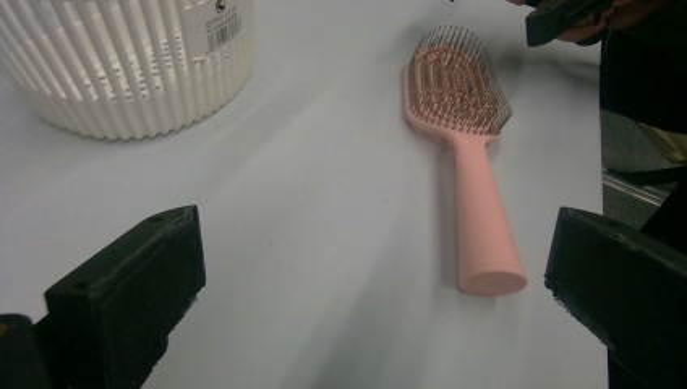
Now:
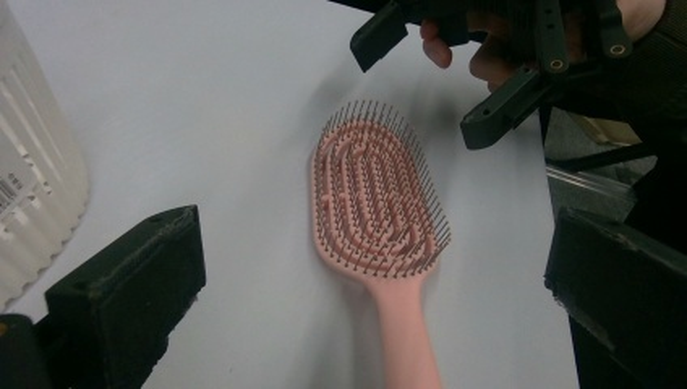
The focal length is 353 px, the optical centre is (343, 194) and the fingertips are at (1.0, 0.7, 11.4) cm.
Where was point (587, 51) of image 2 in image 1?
out of view
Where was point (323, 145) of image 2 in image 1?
[415, 58]
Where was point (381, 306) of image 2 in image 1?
[456, 149]
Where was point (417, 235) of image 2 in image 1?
[484, 121]
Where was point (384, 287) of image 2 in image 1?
[460, 136]
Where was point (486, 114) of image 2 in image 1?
[547, 10]
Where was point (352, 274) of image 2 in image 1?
[436, 129]
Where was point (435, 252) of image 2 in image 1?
[498, 129]
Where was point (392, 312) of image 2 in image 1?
[465, 153]
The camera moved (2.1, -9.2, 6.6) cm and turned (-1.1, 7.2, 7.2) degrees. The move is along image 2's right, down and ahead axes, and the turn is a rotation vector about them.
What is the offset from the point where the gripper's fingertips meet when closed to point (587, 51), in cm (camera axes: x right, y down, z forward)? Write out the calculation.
In image 1: out of view, so can't triangulate
Estimated depth ≈ 16.4 cm
Right of the camera ≈ 11.5 cm
Down from the camera ≈ -6.8 cm
From the fingertips = (right, down, depth) - fingertips = (11.5, -6.8, 16.4) - (1.0, 0.7, 11.4) = (10.5, -7.5, 5.0) cm
Would the fingertips close on that exact spot? no
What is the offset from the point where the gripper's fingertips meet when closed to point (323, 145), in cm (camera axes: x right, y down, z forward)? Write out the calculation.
In image 1: (415, 58)
Lens distortion: small
Corrected for the turn = (415, 58) rotated by (1.1, -7.2, -7.2) degrees = (352, 47)
Shift in y = 47 - 145 = -98 px
Pixels from centre = 47 - 194 = -147 px
Depth = (focal length × move down - pixels from centre × move ahead) / shift = (353 × (-9.2) - (-147) × 6.6) / (-98) = (-3247.6 - (-970.2)) / (-98) = -2277.4 / (-98) = 23.2 cm
Right of the camera = (x - centre x) × depth / focal length = (323 - 343) × 23.2 / 353 = -1.3 cm
Down from the camera = (y - centre y) × depth / focal length = (145 - 194) × 23.2 / 353 = -3.2 cm
From the fingertips = (right, down, depth) - fingertips = (-1.3, -3.2, 23.2) - (1.0, 0.7, 11.4) = (-2.3, -3.9, 11.8) cm
Would the fingertips close on that exact spot? no
